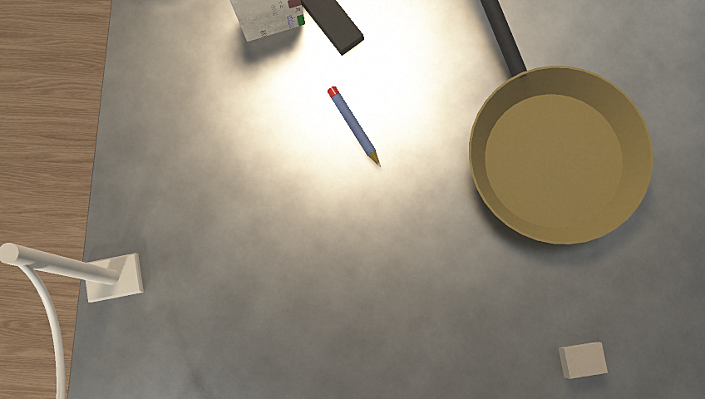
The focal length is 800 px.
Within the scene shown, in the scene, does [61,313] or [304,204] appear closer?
[304,204]

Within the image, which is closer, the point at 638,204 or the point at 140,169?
the point at 638,204

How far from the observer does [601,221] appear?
3.446 ft

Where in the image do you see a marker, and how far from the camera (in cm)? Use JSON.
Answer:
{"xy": [353, 124], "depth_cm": 108.9}

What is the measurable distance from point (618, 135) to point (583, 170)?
69 mm

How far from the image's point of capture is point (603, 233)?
1024mm

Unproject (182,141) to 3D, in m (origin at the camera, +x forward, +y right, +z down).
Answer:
(1.106, -0.236, -0.080)

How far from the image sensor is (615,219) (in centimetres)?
103.6

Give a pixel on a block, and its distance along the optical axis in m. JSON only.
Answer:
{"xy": [583, 360], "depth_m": 1.010}

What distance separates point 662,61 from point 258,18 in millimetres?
559

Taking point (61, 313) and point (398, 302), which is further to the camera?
point (61, 313)

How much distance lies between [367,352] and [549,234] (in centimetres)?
28.3

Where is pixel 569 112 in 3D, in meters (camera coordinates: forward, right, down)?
(1.095, 0.297, -0.119)

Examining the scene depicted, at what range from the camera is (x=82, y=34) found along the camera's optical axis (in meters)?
2.004

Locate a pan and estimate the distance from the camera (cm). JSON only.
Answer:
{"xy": [558, 149], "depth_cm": 108.6}

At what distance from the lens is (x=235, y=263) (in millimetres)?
1075

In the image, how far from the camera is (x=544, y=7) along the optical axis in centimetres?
112.6

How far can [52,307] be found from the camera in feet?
2.731

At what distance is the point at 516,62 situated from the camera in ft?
3.489

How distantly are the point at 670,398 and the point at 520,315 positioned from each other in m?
0.217
